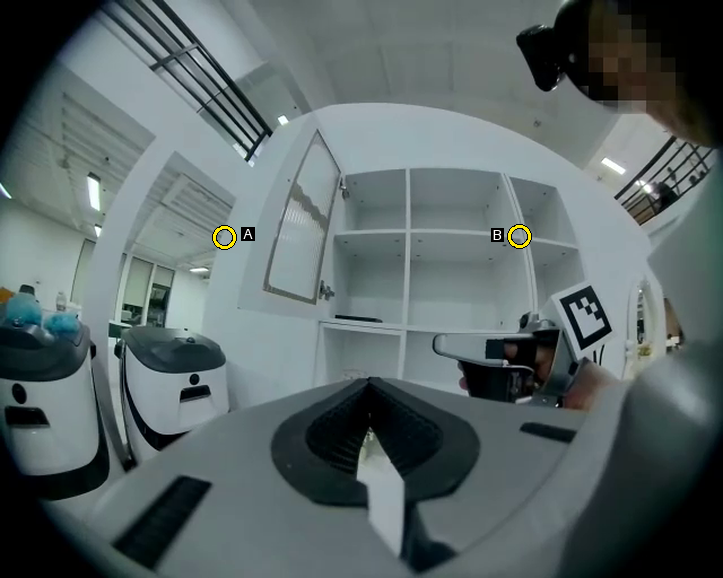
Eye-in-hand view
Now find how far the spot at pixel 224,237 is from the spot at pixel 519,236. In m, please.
2.006 m
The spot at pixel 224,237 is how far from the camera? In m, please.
1.274 m
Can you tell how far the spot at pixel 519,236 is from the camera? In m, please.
0.443 m
